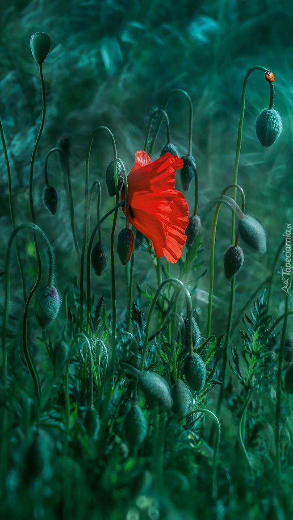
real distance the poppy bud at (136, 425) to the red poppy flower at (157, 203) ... 14.9 centimetres
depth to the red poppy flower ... 42.8 centimetres
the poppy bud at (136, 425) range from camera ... 37.1 centimetres
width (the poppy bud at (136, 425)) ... 1.4 centimetres
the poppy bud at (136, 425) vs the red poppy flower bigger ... the red poppy flower
